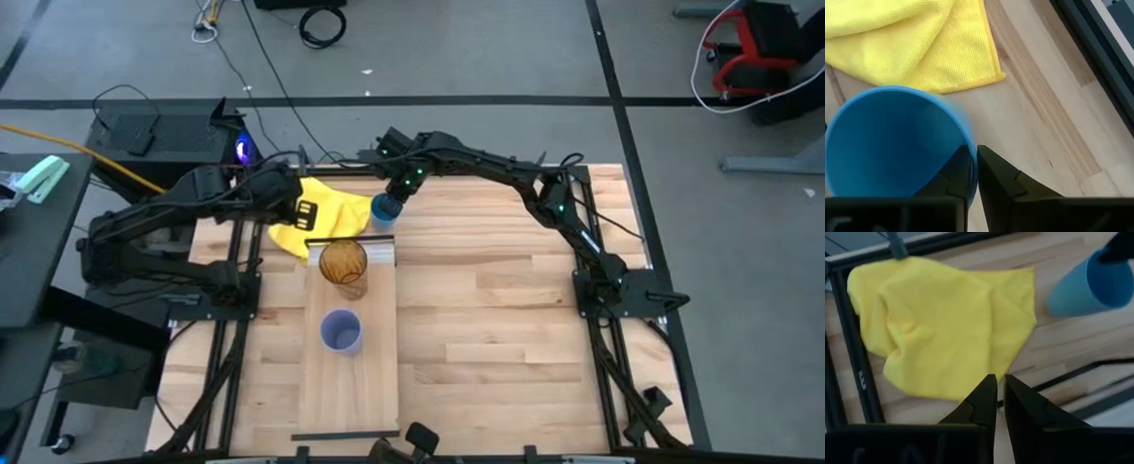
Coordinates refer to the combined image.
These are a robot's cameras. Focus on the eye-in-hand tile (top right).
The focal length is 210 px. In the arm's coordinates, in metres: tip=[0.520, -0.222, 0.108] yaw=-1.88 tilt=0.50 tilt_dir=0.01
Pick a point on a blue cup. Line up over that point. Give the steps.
Blue cup: pixel (890, 145)
Where the gripper would land: (984, 147)
Error right in the picture ≈ -0.062 m
Error up in the picture ≈ 0.003 m
Picture right, in the arm's axes = (cos(yaw), sin(yaw)) = (cos(-1.88), sin(-1.88)) = (-0.304, -0.953)
Picture up, in the arm's axes = (-sin(yaw), cos(yaw)) = (0.953, -0.304)
Move = error right × picture right + error up × picture up = -0.062 × (-0.304, -0.953) + 0.003 × (0.953, -0.304) = (0.022, 0.058) m
Target = tip + move = (0.520, -0.222) + (0.022, 0.058) = (0.542, -0.164) m
Length of the move = √(0.022² + 0.058²) = 0.062 m
Lined up to begin with (within 0.02 m)? 0.062 ≥ 0.02, so no
